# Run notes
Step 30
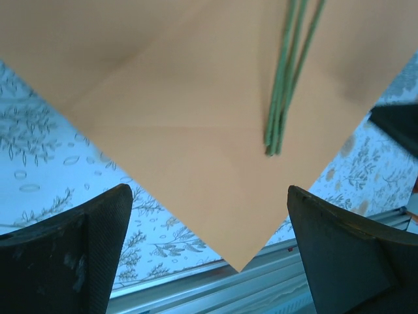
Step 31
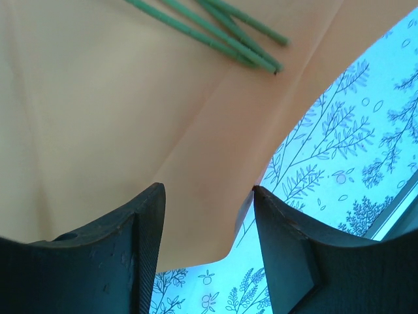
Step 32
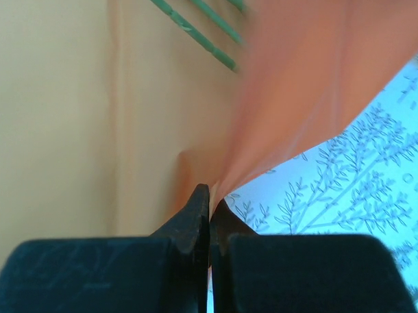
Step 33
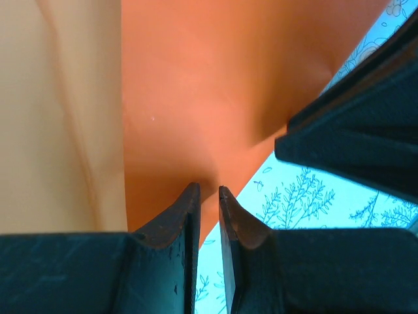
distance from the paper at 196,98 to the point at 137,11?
I'd say 5.5cm.
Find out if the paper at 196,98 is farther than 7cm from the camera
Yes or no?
Yes.
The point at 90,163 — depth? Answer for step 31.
It's about 16.7cm away.
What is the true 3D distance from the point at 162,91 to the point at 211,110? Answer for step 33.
It comes to 3.0cm.
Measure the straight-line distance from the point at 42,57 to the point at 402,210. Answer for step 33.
I'd say 30.2cm.
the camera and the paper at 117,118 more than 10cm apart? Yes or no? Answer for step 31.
Yes.
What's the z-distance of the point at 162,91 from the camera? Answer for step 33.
Depth: 14.1cm.
